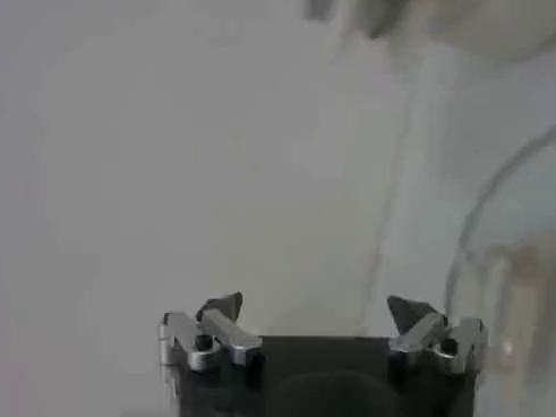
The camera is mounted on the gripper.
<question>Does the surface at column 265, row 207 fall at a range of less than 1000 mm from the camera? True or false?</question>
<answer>true</answer>
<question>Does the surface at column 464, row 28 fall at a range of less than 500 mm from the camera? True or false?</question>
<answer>true</answer>
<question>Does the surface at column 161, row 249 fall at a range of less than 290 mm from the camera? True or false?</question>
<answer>false</answer>
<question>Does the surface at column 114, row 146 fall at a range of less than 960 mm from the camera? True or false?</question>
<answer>true</answer>
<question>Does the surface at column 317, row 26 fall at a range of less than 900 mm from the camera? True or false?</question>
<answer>true</answer>
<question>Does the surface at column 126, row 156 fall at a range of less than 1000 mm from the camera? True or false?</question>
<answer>true</answer>
